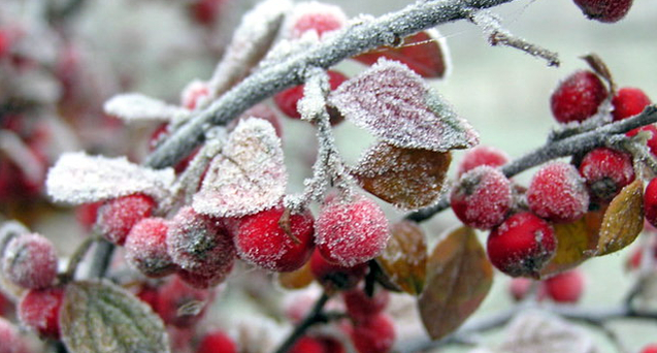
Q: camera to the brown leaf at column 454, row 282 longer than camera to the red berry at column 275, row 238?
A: Yes
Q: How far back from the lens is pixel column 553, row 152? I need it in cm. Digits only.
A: 13.3
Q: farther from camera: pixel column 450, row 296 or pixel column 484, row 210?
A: pixel column 450, row 296
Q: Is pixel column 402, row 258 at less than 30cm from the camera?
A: Yes
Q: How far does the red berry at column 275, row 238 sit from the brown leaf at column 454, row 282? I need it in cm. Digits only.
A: 4.3
